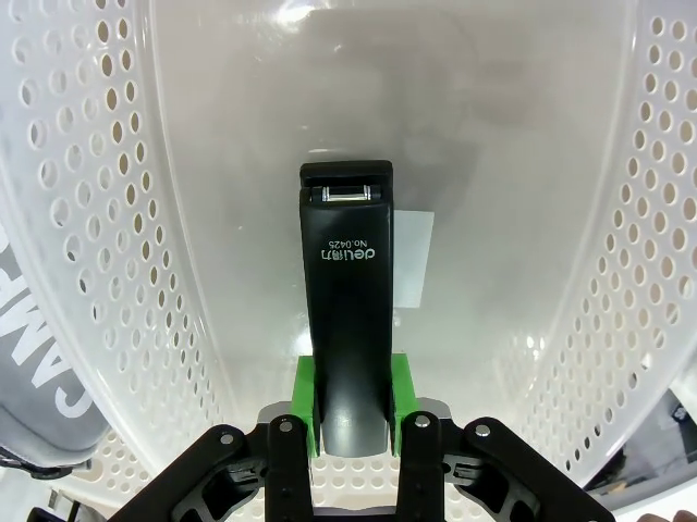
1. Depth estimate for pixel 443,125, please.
5.2 inches
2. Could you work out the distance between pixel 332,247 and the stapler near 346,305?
0.7 inches
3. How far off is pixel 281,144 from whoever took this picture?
5.4 inches
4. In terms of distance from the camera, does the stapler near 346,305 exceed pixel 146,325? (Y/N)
N
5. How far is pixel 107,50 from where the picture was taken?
3.8 inches
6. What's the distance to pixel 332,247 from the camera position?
4.3 inches
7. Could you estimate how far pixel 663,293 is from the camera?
4.5 inches
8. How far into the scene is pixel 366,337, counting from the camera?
4.8 inches
